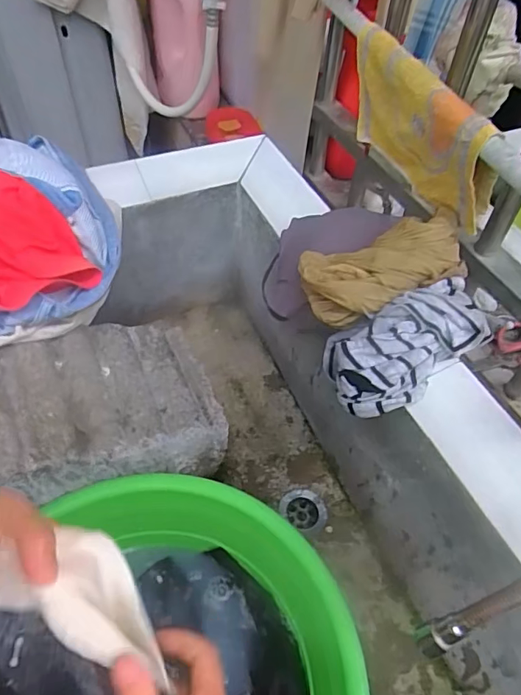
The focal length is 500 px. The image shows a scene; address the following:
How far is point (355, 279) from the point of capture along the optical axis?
48.9cm

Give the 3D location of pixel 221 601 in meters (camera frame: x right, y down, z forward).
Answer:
(-0.042, 0.271, 0.538)

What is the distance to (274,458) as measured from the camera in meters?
0.701

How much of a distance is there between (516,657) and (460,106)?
0.474 m

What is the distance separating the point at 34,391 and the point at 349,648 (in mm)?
386

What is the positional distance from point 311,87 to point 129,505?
871mm

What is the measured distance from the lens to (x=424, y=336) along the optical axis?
464mm

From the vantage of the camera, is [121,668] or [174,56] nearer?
[121,668]

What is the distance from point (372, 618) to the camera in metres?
0.573

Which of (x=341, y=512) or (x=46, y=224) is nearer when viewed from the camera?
(x=46, y=224)

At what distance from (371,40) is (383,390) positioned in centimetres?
38.0

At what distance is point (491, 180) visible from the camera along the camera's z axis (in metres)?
0.463

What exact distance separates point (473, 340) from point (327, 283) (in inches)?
5.89

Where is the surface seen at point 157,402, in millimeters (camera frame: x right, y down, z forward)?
(-120, 64, 588)

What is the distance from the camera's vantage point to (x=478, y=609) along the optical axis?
13.61 inches

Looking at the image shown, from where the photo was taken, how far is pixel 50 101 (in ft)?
3.415

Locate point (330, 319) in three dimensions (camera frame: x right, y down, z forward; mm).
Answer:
(69, -27, 503)

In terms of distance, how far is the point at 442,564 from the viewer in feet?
1.646

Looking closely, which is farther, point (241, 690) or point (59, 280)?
point (59, 280)

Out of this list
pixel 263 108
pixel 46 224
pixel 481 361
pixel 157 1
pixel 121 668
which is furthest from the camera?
pixel 263 108

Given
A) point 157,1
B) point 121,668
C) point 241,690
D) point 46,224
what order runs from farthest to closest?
point 157,1
point 46,224
point 241,690
point 121,668

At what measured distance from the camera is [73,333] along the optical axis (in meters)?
0.592

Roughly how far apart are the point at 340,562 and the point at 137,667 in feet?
1.215
